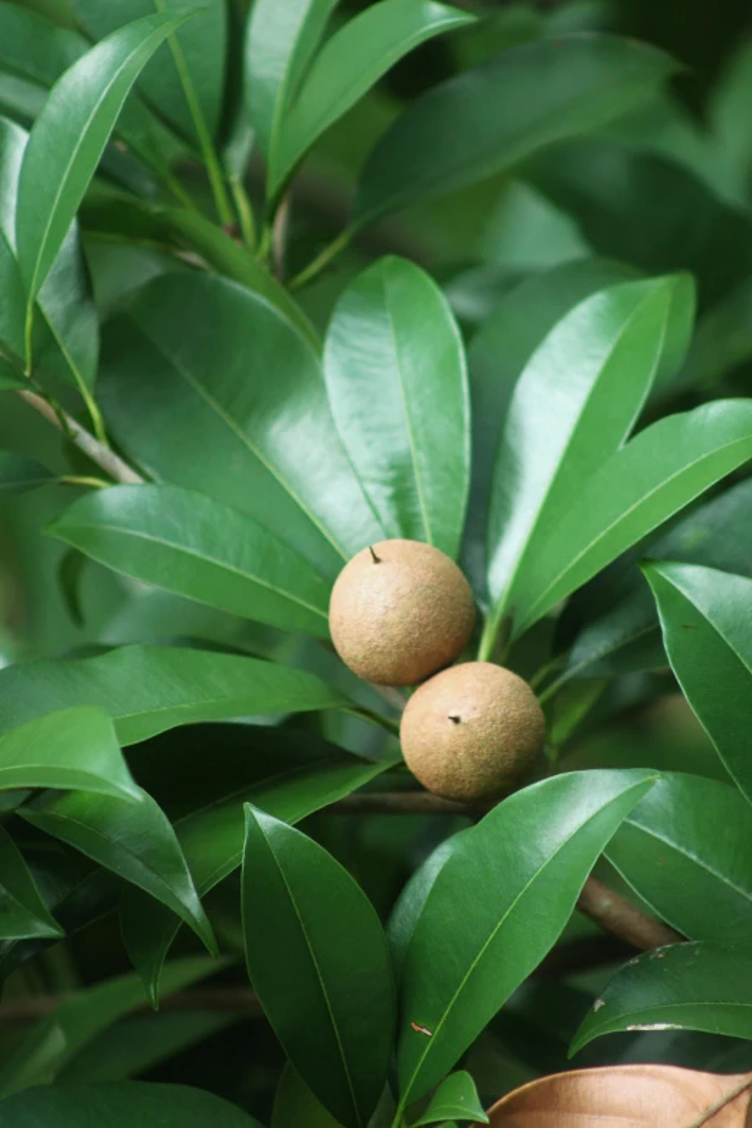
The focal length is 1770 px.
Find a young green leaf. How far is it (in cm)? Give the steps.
Pixel: (571, 421)
Endpoints: (487, 637), (651, 280)
Size in the image = √((651 − 487)² + (637 − 280)²) = 393 px
Actual size ≈ 13.1 cm
Distance from the camera = focal length × actual size / size in the image = 1770 × 13.1 / 393 = 59.0 cm
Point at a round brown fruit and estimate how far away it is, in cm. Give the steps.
Pixel: (401, 612)
Endpoints: (346, 663), (453, 561)
Size in the image = √((453 − 346)² + (663 − 561)²) = 148 px
Actual size ≈ 4.5 cm
Distance from the camera = focal length × actual size / size in the image = 1770 × 4.5 / 148 = 53.8 cm
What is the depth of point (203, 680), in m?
0.529
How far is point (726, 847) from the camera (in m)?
0.531
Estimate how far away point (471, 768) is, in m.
0.519
